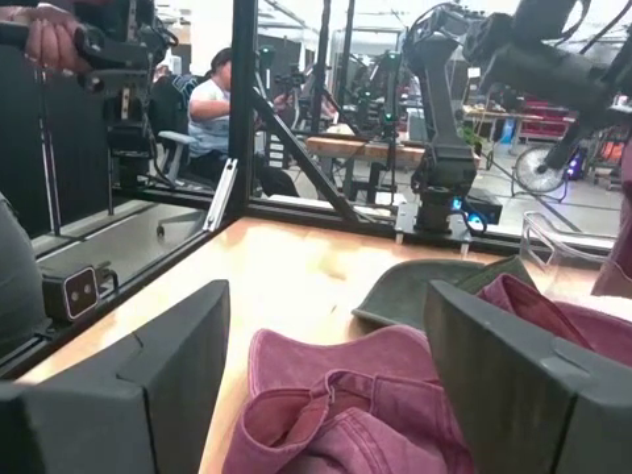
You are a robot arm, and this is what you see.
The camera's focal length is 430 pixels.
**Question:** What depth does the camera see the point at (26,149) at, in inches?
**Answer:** 88.5

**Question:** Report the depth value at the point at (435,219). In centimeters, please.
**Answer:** 76.5

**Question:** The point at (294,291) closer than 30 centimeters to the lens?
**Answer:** no

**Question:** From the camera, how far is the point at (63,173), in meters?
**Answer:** 2.505

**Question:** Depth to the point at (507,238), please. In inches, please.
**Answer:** 31.2

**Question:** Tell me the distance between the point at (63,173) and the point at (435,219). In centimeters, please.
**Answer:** 250.6

